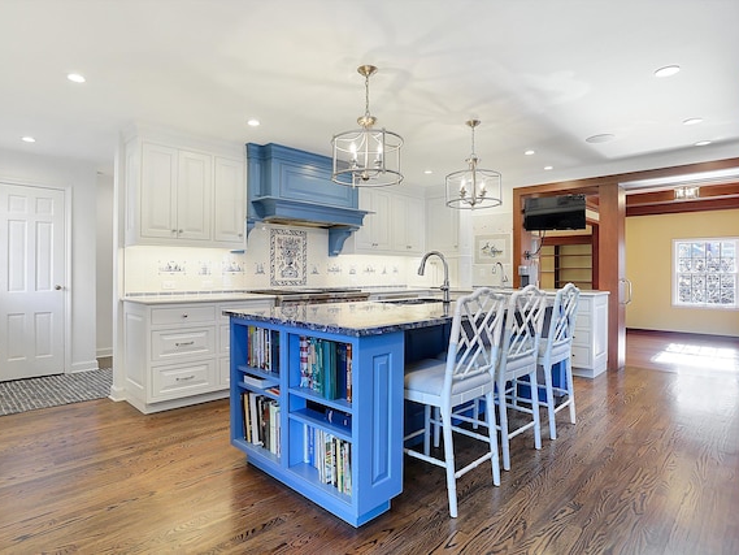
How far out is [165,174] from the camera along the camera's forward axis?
12.7 ft

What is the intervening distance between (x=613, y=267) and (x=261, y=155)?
4.17 metres

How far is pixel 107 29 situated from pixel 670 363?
6472 millimetres

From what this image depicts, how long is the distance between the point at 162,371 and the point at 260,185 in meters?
2.04

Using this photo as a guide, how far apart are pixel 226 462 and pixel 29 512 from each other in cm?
92

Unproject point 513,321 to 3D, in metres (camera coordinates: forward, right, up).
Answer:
(2.42, 0.77, -0.24)

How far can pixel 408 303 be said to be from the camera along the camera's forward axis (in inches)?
135

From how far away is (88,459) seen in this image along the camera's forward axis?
2.58 metres

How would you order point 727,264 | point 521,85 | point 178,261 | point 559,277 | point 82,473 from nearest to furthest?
point 82,473 < point 521,85 < point 178,261 < point 727,264 < point 559,277

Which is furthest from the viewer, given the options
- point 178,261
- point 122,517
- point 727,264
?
point 727,264

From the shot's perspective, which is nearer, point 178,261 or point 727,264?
point 178,261

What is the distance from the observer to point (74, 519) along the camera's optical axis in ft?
6.40

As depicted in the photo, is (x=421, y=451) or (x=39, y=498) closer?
(x=39, y=498)

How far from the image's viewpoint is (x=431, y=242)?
669cm

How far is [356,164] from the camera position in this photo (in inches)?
108

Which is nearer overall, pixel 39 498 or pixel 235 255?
pixel 39 498

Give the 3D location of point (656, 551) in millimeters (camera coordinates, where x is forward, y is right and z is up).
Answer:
(1803, 1136, -1087)

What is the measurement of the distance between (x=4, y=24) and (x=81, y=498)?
2417 millimetres

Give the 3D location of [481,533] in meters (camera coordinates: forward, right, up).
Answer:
(1.90, 0.47, -1.08)

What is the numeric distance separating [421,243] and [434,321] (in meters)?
4.66

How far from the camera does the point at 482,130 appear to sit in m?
4.06

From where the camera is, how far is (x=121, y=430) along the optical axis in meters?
3.07

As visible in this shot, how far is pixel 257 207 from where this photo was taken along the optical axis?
452 cm
